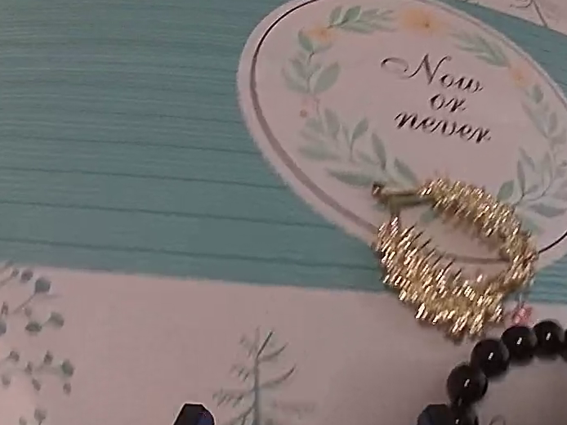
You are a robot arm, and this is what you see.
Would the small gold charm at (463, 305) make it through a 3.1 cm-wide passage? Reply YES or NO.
NO
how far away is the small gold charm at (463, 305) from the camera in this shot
It's 7.4 in away.
